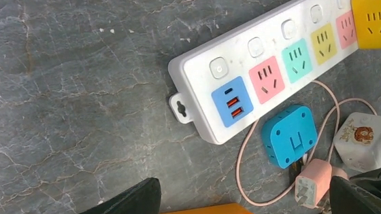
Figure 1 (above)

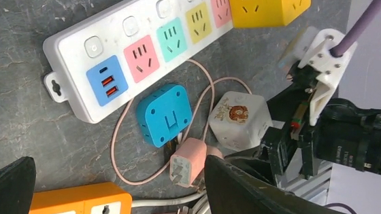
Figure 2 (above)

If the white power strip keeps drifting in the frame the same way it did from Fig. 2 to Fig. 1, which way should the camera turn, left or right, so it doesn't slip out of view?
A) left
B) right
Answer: B)
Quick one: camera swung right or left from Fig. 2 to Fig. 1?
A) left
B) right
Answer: A)
